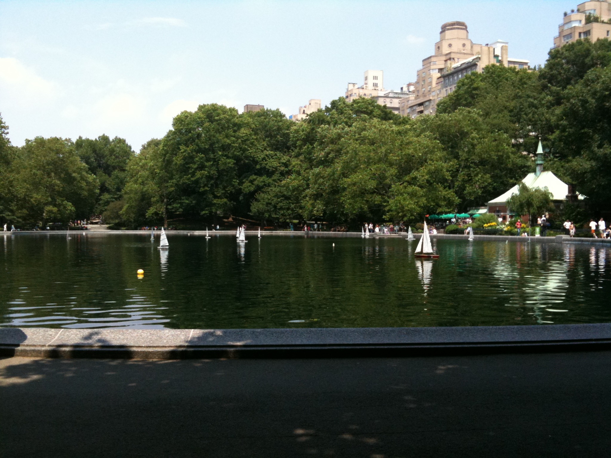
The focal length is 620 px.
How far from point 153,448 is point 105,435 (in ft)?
1.84

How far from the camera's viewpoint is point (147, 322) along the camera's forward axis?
1266 centimetres

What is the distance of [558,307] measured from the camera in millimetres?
14656

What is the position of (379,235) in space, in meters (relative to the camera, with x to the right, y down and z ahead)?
(8.48, 0.77, 70.69)

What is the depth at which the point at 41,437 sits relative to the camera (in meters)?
5.26

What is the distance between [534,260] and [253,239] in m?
36.7

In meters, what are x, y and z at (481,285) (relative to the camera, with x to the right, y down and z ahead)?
(5.48, 1.76, 19.27)

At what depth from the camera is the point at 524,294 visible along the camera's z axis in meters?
17.1

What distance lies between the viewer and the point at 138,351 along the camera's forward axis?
8141 millimetres

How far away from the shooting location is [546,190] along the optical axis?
63812mm

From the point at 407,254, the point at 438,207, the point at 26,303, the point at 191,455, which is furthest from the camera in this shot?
the point at 438,207

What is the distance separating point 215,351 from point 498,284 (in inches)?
535

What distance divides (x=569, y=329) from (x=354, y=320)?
4720mm

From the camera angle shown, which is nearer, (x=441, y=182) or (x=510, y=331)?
(x=510, y=331)

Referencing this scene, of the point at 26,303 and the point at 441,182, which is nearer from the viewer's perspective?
the point at 26,303

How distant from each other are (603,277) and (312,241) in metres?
35.5

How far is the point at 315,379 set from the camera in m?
7.07

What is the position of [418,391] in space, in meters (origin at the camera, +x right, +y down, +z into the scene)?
(1.20, 1.73, 6.55)

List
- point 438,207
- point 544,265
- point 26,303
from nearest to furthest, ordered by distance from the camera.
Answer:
point 26,303, point 544,265, point 438,207

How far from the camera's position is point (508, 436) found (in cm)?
527

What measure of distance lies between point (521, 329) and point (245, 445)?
549 cm

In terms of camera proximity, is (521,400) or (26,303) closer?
(521,400)

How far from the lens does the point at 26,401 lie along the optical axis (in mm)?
6246
